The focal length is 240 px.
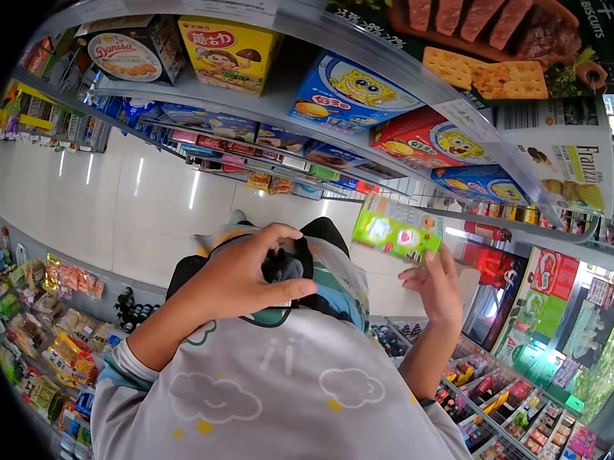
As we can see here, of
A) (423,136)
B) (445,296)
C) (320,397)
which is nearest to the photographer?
(320,397)

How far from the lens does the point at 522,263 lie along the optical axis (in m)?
1.455

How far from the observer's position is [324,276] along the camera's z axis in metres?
0.363

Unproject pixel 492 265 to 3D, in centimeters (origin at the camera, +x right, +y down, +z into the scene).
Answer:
(171.7, 33.7, 168.1)

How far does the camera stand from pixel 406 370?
1.093ft

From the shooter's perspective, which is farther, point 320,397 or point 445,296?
point 445,296

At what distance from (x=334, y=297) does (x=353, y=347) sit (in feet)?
0.346

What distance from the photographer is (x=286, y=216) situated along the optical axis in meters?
1.423

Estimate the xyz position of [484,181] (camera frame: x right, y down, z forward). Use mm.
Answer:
(236, -67, 245)

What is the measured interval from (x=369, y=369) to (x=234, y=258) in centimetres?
19.5

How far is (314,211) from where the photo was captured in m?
1.565

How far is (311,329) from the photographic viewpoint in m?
0.263

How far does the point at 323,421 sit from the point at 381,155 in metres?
0.338

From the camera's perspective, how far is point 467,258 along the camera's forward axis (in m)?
1.960

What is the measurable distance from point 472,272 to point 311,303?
1.635 m

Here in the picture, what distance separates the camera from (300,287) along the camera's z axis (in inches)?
8.98

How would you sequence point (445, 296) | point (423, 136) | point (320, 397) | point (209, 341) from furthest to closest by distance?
point (445, 296)
point (209, 341)
point (423, 136)
point (320, 397)

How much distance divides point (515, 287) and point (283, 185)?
7.292ft

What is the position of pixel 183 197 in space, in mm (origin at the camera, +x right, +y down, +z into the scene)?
(-1336, -348, 2271)

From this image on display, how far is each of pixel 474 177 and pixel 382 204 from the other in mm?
148

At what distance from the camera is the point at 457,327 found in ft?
0.999

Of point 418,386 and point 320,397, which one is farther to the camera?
point 418,386

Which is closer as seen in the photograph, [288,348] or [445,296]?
[288,348]
